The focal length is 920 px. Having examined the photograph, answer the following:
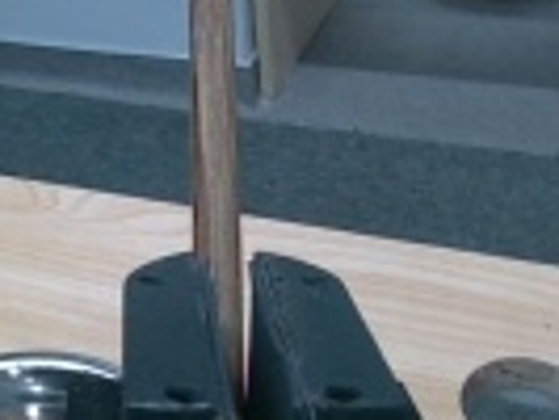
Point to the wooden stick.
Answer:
(212, 39)

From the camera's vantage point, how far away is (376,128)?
160.6 cm

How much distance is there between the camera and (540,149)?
1526mm

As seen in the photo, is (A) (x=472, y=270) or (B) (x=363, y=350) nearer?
(B) (x=363, y=350)

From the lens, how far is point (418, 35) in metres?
1.844

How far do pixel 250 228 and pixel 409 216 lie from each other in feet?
3.179

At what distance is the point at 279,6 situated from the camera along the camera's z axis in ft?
5.427

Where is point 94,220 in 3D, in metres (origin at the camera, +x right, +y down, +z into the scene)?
(-0.098, 0.006, 0.476)

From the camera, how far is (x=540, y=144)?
1.540 meters

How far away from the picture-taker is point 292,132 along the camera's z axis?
1607 mm

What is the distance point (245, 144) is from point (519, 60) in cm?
53.3

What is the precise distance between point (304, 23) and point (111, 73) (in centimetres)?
38.4

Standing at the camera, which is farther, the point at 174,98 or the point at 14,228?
the point at 174,98

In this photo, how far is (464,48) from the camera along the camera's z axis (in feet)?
5.883

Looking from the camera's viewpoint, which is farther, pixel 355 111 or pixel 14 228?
pixel 355 111

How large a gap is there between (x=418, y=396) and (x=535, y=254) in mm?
1002

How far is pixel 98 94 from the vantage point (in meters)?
1.754

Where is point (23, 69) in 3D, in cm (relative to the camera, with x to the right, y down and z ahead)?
(-52.0, -28.5, 181.4)
